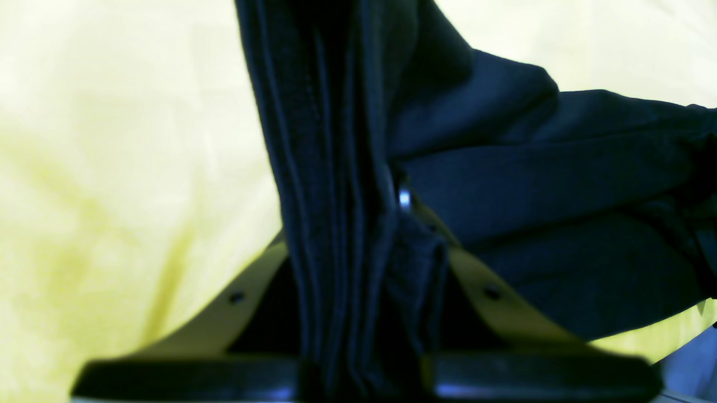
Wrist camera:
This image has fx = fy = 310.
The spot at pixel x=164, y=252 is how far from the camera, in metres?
0.139 m, roughly.
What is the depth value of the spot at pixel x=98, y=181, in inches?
Approximately 5.2 in.
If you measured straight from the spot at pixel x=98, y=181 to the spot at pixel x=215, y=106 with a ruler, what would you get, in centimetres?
Best guess: 6.0 cm.
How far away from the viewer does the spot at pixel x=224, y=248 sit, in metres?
The camera is 0.146 m from the spot at pixel x=224, y=248.
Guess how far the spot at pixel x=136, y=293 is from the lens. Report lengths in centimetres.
Approximately 13.5 cm.
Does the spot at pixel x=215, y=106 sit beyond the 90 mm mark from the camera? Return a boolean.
true
